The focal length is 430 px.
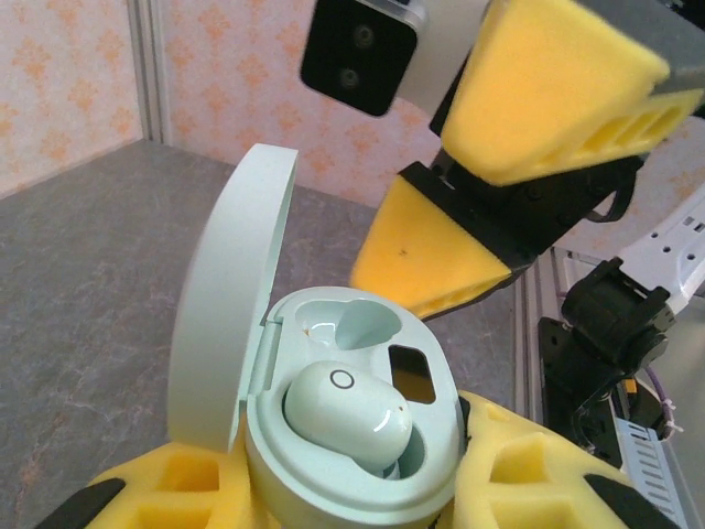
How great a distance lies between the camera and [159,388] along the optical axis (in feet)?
1.306

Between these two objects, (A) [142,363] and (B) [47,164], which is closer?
(A) [142,363]

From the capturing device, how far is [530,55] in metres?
0.081

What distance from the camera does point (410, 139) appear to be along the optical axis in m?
0.715

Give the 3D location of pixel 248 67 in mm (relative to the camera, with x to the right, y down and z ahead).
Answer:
(-169, -339, 738)

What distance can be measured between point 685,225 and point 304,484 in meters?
0.440

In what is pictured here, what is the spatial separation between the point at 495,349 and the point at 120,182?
1.976ft

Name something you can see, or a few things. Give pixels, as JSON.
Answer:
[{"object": "small dark window", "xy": [409, 370]}]

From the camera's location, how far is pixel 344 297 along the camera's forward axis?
102 mm

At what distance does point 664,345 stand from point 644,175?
363 mm

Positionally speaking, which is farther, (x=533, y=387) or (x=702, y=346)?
(x=702, y=346)

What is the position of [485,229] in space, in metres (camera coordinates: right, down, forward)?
(0.054, -0.014, 0.170)

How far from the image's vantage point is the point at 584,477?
6.0cm

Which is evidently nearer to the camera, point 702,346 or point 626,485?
point 626,485

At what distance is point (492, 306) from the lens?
57.8 cm

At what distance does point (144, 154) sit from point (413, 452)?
0.820 meters

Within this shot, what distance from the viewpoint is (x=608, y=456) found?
410 millimetres

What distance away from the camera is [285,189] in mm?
74
